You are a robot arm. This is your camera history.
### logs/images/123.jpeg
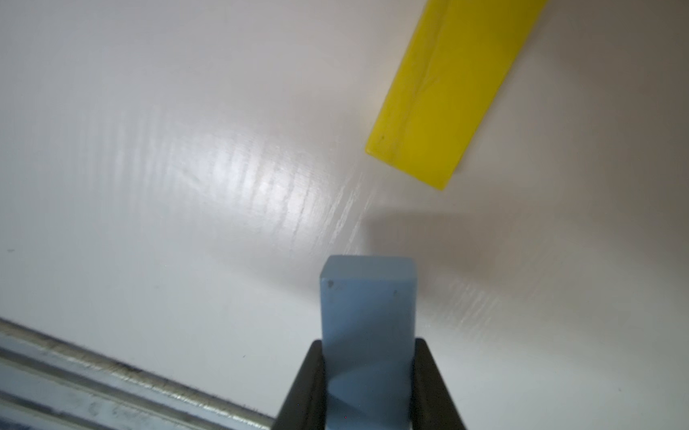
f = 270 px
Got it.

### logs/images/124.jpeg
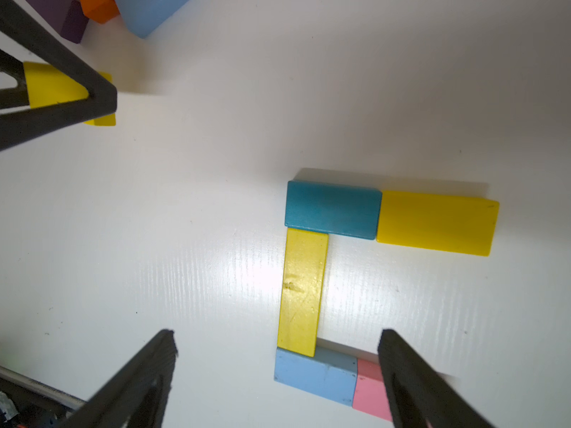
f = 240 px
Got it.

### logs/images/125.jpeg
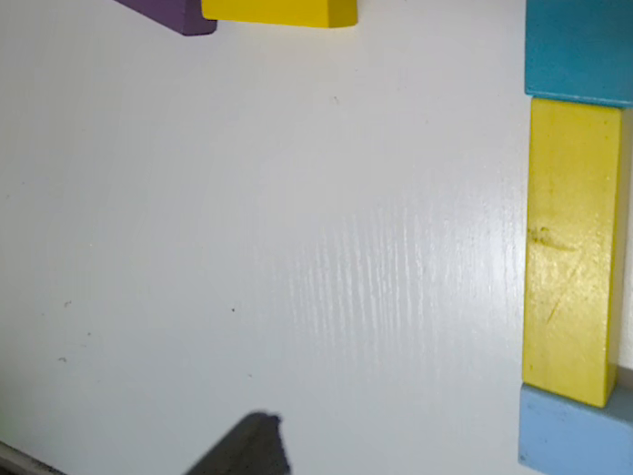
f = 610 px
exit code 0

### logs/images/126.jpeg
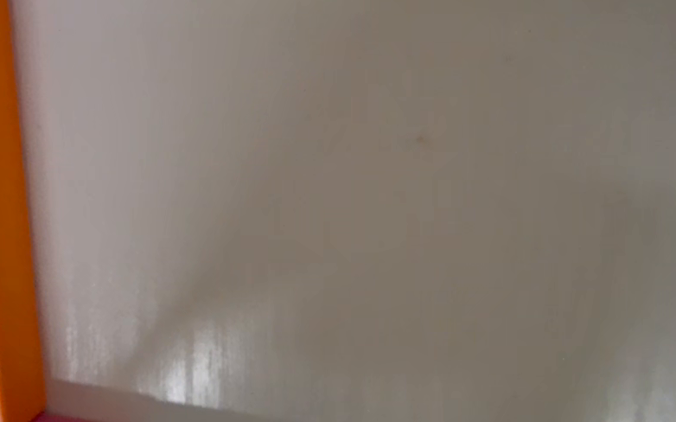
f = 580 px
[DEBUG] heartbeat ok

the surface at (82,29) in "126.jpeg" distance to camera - 95 mm
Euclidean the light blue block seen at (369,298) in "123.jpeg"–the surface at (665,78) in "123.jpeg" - 120 mm
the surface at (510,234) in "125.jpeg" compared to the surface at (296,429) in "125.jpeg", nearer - The surface at (510,234) in "125.jpeg"
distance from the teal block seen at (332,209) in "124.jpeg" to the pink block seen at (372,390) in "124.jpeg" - 122 mm
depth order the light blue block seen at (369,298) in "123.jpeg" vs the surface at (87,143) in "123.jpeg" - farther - The surface at (87,143) in "123.jpeg"
